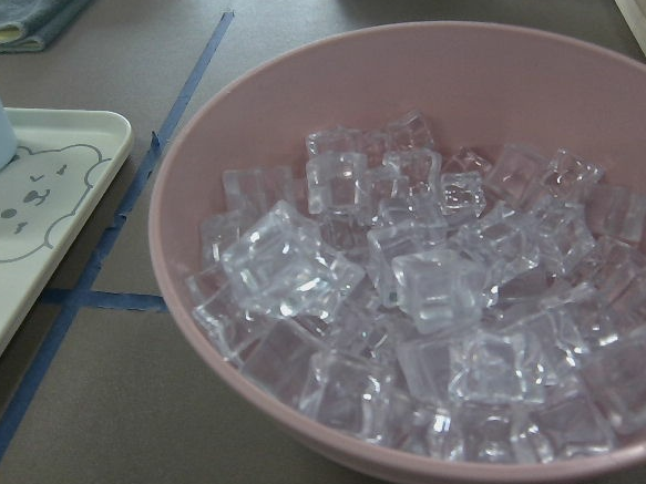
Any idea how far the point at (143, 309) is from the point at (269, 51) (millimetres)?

257 mm.

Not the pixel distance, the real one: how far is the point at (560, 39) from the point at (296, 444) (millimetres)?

203 mm.

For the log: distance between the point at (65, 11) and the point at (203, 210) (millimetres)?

404 mm.

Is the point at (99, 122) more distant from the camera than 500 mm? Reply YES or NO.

NO.

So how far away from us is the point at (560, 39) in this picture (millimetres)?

220 mm.

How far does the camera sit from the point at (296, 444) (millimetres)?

208 mm.

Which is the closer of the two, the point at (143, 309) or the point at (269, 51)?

The point at (143, 309).

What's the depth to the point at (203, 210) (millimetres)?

202 mm.

